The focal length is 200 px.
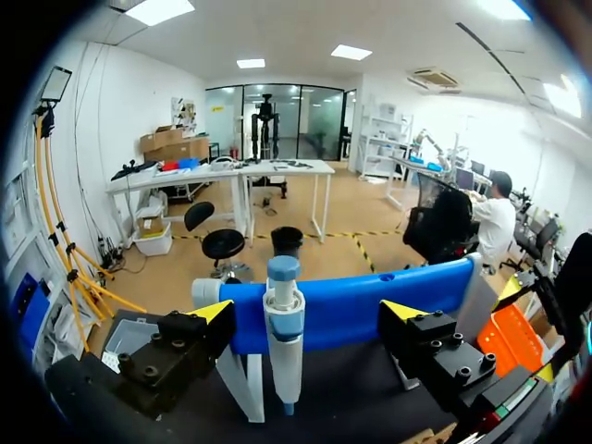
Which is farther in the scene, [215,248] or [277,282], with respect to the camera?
[215,248]

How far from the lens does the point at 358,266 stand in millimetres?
1715

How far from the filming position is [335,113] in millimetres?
4854

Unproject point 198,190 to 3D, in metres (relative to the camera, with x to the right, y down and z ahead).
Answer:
(-1.884, -0.732, 3.045)

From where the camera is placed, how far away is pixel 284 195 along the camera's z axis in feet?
9.720

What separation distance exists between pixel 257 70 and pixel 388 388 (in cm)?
567.8

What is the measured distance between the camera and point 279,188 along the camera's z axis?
330.8 centimetres

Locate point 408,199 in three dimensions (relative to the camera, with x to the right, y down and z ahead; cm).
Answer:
(187.2, -58.7, 319.6)

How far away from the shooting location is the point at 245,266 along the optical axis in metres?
1.583

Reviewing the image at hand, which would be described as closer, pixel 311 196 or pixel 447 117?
pixel 311 196

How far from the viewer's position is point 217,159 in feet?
5.107

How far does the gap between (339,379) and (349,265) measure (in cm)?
148.2

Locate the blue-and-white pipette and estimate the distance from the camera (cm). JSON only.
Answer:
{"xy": [284, 324], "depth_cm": 10.2}

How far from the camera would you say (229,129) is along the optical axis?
467.1 centimetres

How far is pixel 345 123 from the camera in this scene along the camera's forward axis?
4.994 metres

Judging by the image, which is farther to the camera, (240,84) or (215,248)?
(240,84)

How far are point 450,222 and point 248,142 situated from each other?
5311 millimetres

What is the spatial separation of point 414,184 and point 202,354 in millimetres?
4730
